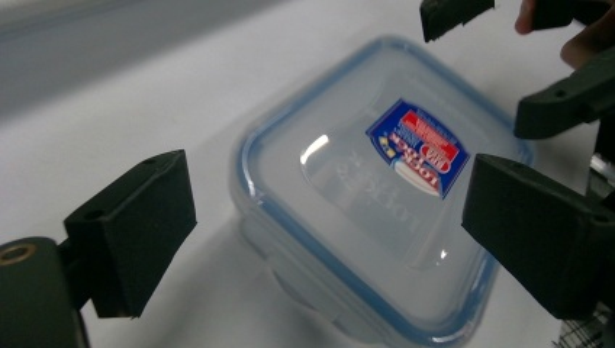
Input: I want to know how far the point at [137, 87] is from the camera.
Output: Approx. 6.2 inches.
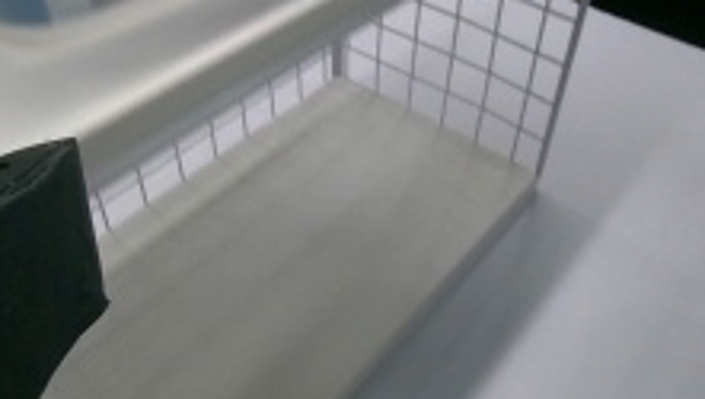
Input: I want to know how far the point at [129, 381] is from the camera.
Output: Approx. 11.8 inches.
